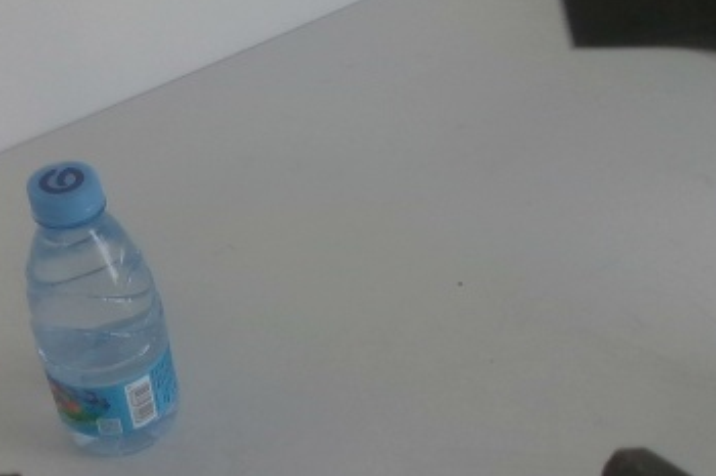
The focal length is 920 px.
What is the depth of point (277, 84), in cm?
77.8
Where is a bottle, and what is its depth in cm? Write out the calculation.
Pixel: (95, 299)
Endpoints: (31, 324), (156, 292)
Size in the image = sqrt((156 - 31)^2 + (324 - 292)^2) = 129 px
True size ≈ 6.0 cm
Distance from the camera = focal length * true size / size in the image = 920 * 6.0 / 129 = 42.8 cm
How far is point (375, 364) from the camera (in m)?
0.532
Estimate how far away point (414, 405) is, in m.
0.508
